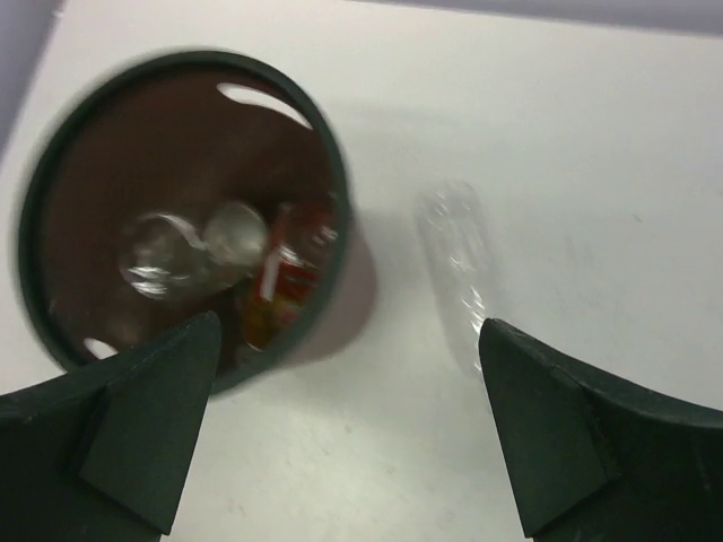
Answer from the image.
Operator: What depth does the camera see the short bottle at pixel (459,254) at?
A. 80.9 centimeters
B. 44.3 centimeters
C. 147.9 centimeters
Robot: B. 44.3 centimeters
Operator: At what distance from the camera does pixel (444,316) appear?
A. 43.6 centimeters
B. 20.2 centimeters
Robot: A. 43.6 centimeters
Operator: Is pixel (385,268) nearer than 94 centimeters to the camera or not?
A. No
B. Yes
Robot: B. Yes
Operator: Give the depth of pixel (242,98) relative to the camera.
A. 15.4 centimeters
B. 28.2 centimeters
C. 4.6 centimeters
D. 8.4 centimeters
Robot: B. 28.2 centimeters
